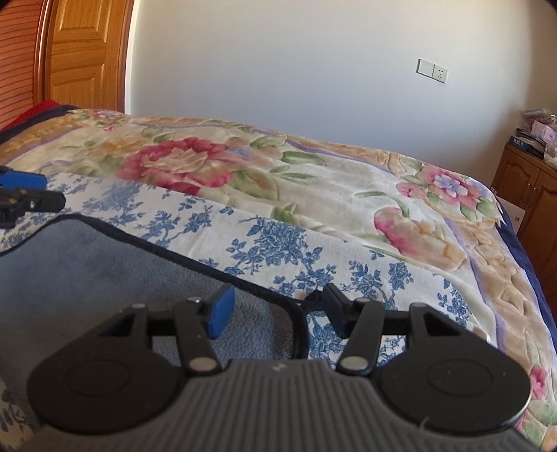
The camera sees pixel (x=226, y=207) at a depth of 29 cm.
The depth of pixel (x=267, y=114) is 133 cm.
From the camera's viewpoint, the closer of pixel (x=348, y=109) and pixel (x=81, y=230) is pixel (x=81, y=230).
